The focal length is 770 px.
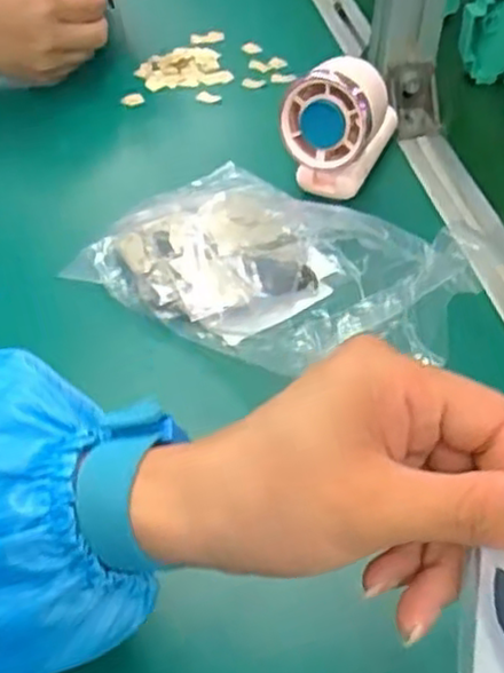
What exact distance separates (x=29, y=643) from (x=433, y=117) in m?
0.50

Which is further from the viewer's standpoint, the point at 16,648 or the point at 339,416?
the point at 16,648

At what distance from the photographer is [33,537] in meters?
0.24

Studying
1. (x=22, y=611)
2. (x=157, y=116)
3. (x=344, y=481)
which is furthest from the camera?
(x=157, y=116)

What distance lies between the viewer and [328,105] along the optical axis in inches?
19.67

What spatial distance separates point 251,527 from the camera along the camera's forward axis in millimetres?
217

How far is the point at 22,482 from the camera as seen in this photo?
0.794ft

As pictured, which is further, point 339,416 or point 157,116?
point 157,116

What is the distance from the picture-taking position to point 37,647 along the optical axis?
248mm

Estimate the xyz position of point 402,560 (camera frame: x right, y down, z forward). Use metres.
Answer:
(0.047, 0.070, 0.234)

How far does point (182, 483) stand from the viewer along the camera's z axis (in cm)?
22.7

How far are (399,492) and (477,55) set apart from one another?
0.55m

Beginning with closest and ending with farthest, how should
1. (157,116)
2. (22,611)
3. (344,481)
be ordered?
(344,481)
(22,611)
(157,116)

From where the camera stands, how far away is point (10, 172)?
2.084 feet

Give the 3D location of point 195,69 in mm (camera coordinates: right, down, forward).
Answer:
(-47, -217, 680)

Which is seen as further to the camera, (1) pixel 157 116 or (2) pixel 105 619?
(1) pixel 157 116

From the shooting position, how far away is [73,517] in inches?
9.36

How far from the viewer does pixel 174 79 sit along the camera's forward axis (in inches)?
26.36

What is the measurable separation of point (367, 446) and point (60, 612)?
0.385ft

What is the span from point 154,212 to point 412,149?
0.21 metres

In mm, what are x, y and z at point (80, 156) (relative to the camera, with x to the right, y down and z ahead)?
(-137, -139, 642)

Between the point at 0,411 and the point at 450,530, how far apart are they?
0.15m

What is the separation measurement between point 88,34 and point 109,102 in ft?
0.17
